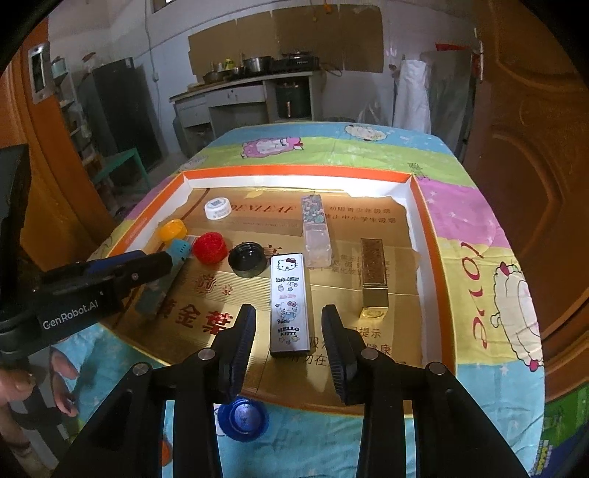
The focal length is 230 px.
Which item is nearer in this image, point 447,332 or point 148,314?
point 447,332

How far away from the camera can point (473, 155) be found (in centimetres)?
64.6

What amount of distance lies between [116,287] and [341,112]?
6.673 feet

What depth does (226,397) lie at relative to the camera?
2.56 inches

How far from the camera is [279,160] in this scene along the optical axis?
1.116 ft

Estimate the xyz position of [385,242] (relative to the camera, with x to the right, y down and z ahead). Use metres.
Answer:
(0.084, -0.008, 0.190)

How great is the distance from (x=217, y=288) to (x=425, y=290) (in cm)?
16.5

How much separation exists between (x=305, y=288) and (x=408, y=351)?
0.085 metres

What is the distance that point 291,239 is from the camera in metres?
0.204

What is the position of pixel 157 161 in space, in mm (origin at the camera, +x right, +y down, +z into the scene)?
(-1669, -1133, 2343)

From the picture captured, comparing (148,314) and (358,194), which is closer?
(148,314)

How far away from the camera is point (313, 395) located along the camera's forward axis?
118 millimetres

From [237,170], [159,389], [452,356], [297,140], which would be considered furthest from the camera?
[297,140]

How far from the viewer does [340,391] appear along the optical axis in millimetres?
72

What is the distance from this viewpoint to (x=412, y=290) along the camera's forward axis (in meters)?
0.156

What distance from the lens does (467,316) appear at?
0.438 feet

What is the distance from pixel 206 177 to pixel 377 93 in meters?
1.885

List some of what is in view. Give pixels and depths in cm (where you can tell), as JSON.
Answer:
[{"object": "shallow orange-rimmed cardboard tray", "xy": [429, 236], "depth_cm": 16.0}, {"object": "floral clear box", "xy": [317, 230]}, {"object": "Hello Kitty box", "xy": [289, 302], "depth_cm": 15.0}, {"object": "gold box", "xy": [373, 275], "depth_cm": 14.9}, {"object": "blue cap", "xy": [243, 417], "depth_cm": 10.9}]
